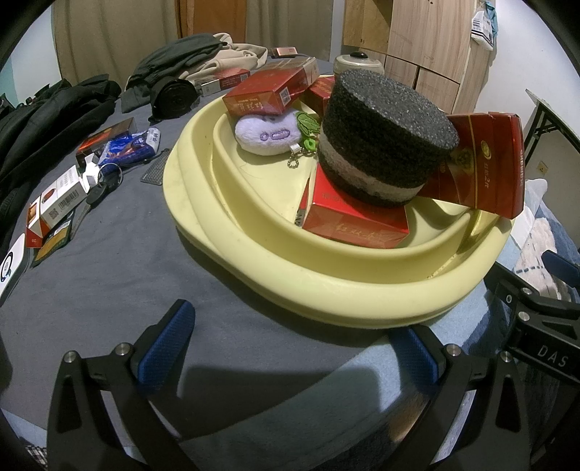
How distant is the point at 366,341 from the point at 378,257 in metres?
0.044

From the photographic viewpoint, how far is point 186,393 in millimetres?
78

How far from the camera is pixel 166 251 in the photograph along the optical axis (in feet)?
0.409

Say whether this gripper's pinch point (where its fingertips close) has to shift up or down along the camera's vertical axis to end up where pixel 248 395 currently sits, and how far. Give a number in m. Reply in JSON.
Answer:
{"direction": "down", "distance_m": 0.035}

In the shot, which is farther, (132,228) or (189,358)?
(132,228)

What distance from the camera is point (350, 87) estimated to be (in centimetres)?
7.1

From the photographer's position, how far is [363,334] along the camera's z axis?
98mm

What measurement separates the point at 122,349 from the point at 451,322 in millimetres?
157

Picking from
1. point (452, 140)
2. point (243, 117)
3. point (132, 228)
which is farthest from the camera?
point (243, 117)

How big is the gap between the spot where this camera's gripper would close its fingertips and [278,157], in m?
0.106

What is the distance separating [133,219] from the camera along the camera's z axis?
0.140 m

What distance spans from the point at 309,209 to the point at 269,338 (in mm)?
64

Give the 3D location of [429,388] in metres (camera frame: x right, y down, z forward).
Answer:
(0.053, 0.056, 0.057)

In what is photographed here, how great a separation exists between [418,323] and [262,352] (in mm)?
73

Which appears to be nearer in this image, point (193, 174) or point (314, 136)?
point (193, 174)

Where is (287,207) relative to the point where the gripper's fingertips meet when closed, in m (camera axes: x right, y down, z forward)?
(0.001, -0.054, 0.009)

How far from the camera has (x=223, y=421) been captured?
0.235 feet

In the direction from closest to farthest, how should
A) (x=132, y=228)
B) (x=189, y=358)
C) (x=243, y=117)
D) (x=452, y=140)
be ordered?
(x=452, y=140), (x=189, y=358), (x=132, y=228), (x=243, y=117)

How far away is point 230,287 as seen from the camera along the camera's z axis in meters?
0.113

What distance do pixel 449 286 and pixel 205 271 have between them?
120 mm

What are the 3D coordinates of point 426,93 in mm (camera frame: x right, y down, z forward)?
(1002, -1044, 1118)

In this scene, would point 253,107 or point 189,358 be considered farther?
point 253,107

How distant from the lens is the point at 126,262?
0.119 meters

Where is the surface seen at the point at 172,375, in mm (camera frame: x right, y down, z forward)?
(-55, 67, 83)

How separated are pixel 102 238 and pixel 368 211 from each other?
7.28 inches

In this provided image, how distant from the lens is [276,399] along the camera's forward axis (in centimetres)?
8.0

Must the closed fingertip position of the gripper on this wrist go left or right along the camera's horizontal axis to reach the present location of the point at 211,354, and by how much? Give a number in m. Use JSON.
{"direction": "left", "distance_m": 0.035}
